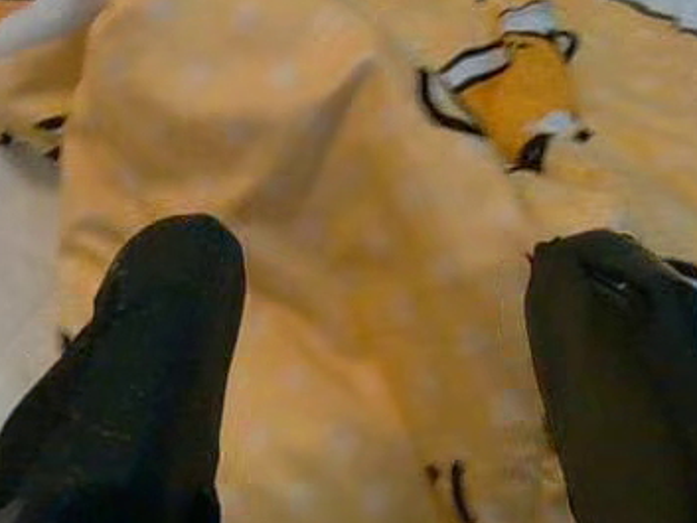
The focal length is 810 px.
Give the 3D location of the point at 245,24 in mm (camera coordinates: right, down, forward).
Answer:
(-37, -85, 285)

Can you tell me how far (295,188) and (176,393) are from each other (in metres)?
0.224

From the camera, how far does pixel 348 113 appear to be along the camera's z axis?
0.278 m

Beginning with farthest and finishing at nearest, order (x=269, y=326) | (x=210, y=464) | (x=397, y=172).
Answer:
(x=269, y=326) > (x=397, y=172) > (x=210, y=464)

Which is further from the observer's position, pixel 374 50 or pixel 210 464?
pixel 374 50

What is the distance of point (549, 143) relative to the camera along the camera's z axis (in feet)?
1.145

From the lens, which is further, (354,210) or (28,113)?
(28,113)

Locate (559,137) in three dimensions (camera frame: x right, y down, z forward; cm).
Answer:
(9.3, -5.5, 35.6)

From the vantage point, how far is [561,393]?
93 mm

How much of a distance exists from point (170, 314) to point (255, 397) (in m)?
0.225

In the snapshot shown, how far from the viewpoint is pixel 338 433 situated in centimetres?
29.8

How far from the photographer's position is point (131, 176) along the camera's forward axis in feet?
0.986

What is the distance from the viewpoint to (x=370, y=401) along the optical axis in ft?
0.997

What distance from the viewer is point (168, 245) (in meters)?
0.094

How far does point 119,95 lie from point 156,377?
240mm

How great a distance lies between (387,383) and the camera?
30.4 centimetres

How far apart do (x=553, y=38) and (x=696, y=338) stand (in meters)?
0.397

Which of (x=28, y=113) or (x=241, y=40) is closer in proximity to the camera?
(x=241, y=40)

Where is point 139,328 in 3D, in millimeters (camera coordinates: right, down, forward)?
(-20, 6, 77)

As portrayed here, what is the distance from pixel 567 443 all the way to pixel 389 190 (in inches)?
7.54

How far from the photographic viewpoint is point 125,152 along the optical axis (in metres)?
0.298

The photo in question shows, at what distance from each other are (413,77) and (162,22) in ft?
0.302

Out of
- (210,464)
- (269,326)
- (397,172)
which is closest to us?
(210,464)
